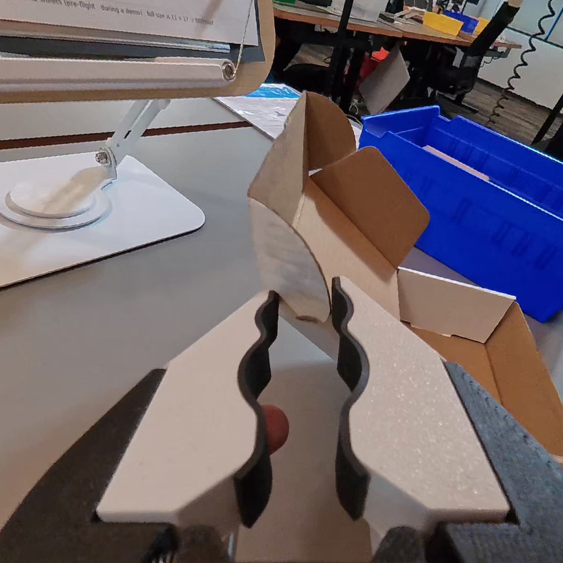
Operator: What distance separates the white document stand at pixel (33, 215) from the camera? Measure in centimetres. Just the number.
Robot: 34.7
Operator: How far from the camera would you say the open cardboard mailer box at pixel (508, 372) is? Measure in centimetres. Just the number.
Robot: 28.5
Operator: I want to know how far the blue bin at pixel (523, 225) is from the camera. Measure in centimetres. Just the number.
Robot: 36.8
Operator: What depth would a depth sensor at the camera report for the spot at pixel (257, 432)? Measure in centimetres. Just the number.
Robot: 7.5
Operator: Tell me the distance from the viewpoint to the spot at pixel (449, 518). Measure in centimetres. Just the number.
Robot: 5.7
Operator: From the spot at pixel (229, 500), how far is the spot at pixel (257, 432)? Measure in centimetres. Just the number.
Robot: 1.4
